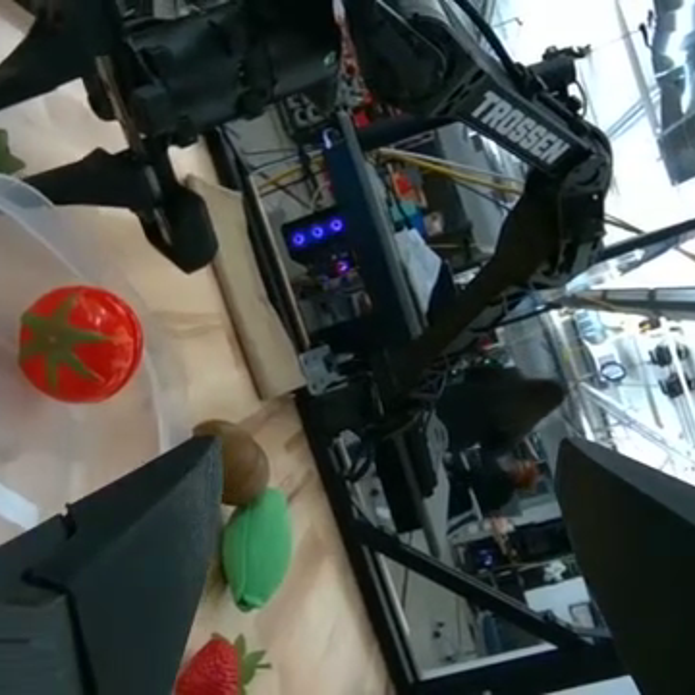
**Question:** Sideways move to line up with the red tomato at pixel (x=80, y=356), please.
**Answer:** 0.117 m left

**Question:** Work out how far the green pod is from the camera's viewpoint.
**Answer:** 0.396 m

**Question:** Along the approach axis, how far is the red tomato at pixel (x=80, y=356) ahead of the jaws?
**Answer:** 0.145 m

**Question:** Should the gripper go up or down in the onboard camera view so it's aimed squarely at the green pod?
**Answer:** down

